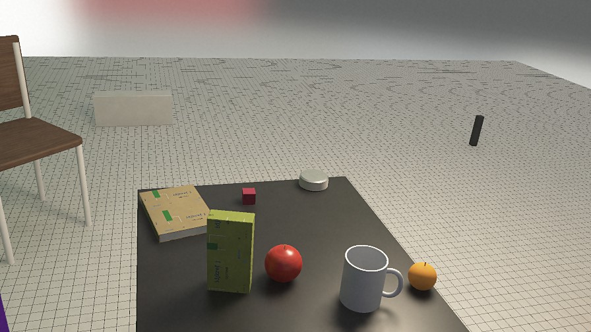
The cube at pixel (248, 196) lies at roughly 128 centimeters from the camera.
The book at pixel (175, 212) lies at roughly 119 centimeters from the camera.
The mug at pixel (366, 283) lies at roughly 92 centimeters from the camera.
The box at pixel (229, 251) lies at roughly 93 centimeters from the camera.
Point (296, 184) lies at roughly 141 centimeters from the camera.
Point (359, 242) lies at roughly 117 centimeters from the camera.
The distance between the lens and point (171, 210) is 119 centimeters.
